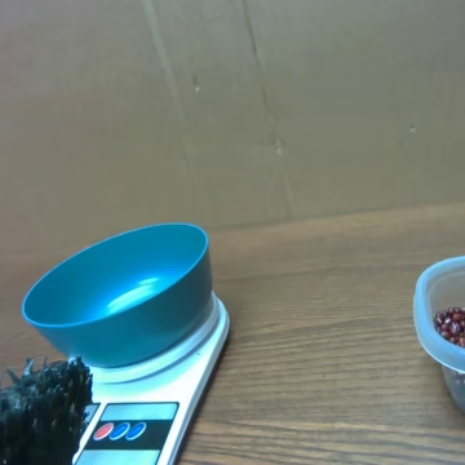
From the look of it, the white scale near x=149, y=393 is 341 mm from the camera.
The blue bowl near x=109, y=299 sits 400 mm from the gripper's fingertips.
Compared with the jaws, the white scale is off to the left.
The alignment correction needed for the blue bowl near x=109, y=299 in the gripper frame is 199 mm left and 177 mm down.
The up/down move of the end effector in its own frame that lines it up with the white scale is 191 mm down.
